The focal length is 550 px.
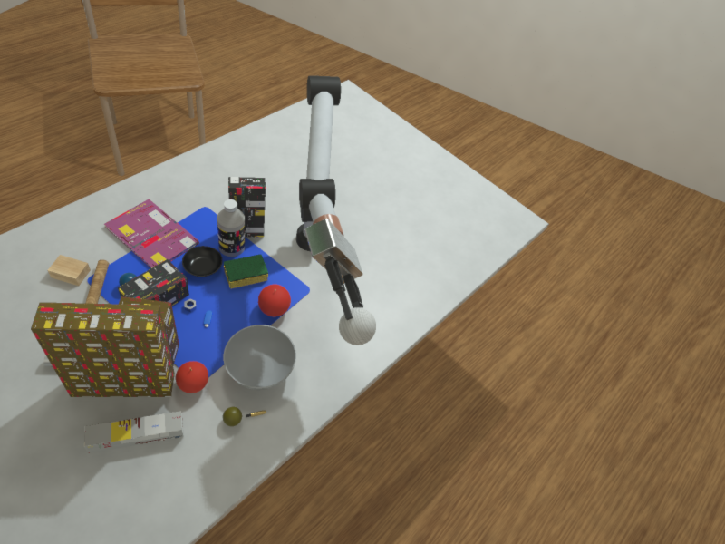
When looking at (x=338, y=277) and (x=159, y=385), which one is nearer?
(x=338, y=277)

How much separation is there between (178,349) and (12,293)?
16.01 inches

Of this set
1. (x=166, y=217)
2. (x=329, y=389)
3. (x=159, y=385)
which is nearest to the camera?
(x=159, y=385)

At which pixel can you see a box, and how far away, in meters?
(249,202), 1.359 meters

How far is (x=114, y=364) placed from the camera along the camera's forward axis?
1038 millimetres

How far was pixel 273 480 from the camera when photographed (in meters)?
1.846

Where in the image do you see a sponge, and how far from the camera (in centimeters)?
(246, 271), 134.8 centimeters

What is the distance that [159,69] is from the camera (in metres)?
2.357

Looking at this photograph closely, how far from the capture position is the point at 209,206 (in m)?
1.508

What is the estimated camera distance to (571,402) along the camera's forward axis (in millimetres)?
2219

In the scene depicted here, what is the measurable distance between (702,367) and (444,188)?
1.602 meters

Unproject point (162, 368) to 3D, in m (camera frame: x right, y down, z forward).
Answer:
(-0.387, 0.187, 1.064)

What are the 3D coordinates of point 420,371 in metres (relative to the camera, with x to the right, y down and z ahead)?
(0.230, 0.396, 2.192)

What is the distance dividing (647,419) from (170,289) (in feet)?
6.397

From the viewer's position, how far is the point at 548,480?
2.003 metres

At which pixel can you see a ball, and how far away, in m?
(358, 326), 0.946 m

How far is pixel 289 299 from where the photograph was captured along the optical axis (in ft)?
4.262

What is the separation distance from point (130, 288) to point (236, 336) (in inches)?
10.27

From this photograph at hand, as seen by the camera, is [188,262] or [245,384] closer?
[245,384]

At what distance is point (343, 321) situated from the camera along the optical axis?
960mm
